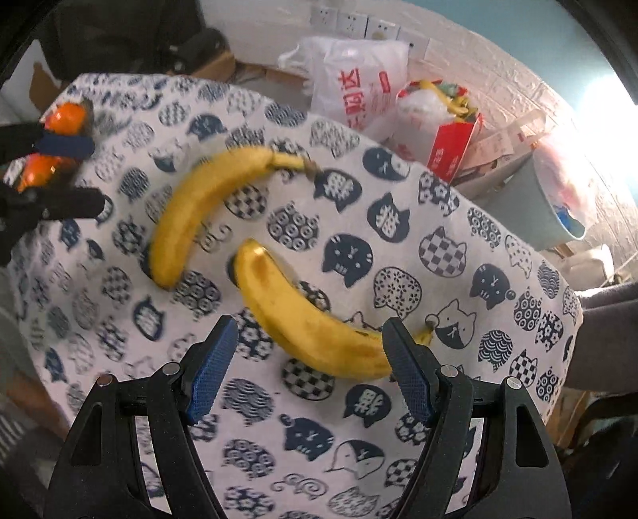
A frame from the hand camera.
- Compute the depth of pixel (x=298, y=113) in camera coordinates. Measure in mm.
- 194 mm.
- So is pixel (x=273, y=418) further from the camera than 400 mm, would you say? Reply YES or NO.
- NO
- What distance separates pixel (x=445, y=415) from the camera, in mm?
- Maybe 52 mm.
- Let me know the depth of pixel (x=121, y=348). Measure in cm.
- Pixel (x=121, y=348) sits about 16.1 cm away.
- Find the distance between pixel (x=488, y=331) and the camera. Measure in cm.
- Somewhere near 16.2 cm.
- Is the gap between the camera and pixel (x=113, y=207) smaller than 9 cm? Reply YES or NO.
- NO
